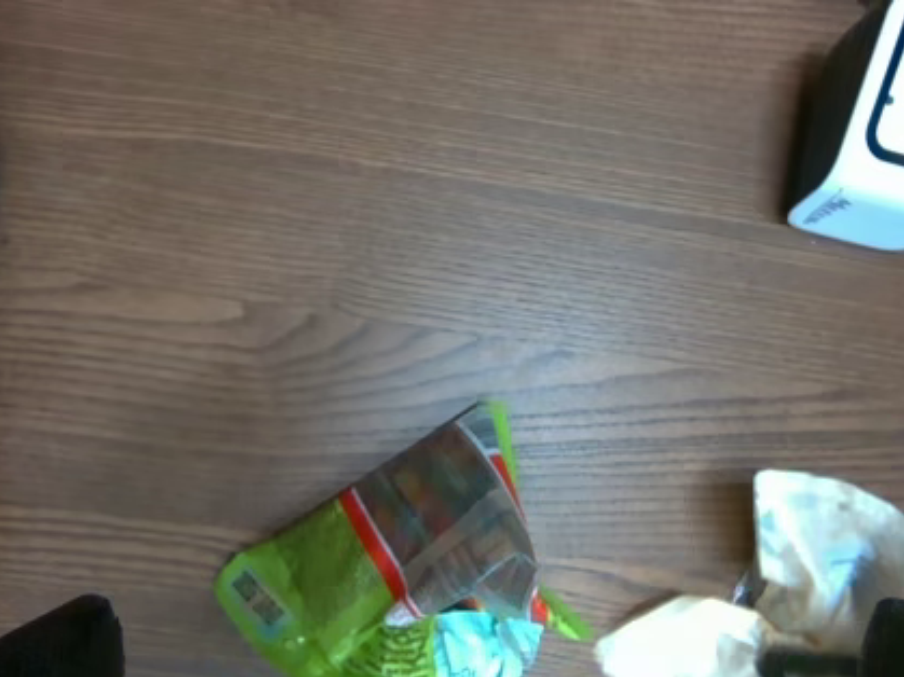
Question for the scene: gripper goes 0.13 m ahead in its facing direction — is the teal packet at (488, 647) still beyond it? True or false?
True

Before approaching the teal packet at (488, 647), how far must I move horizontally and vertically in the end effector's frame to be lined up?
Right: 0.005 m, then down: 0.191 m

